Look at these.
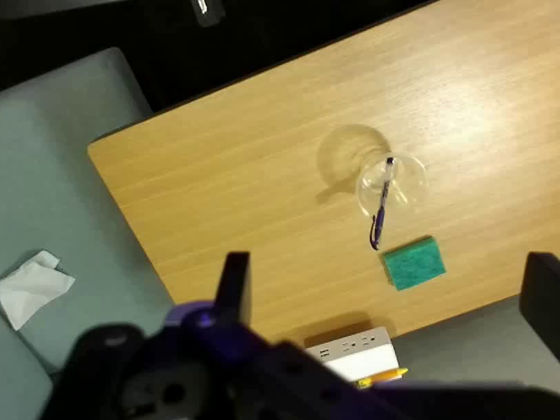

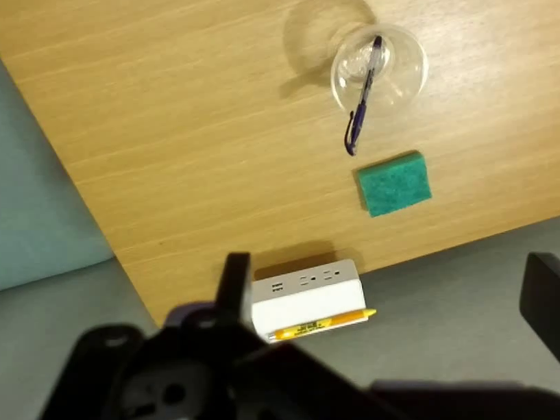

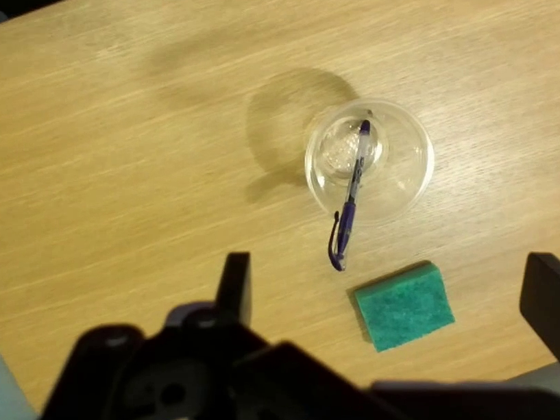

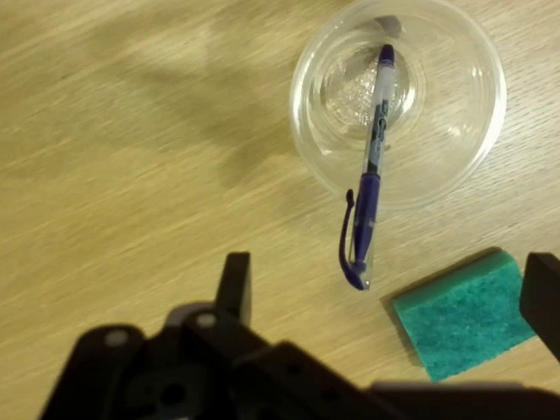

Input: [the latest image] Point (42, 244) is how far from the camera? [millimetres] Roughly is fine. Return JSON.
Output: {"value_mm": 307}
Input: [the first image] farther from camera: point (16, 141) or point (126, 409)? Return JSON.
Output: {"value": "point (16, 141)"}
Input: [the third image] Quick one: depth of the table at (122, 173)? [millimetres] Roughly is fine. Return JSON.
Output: {"value_mm": 422}
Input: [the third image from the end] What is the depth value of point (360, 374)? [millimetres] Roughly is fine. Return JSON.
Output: {"value_mm": 639}
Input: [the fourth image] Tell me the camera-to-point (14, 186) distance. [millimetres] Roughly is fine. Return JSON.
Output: {"value_mm": 295}
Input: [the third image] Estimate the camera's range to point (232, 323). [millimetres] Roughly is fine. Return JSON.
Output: {"value_mm": 114}
